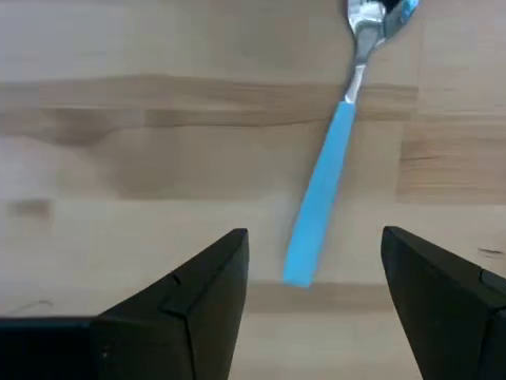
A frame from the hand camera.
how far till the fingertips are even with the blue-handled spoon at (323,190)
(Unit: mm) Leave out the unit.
55
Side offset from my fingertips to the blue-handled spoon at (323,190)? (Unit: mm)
right by 5
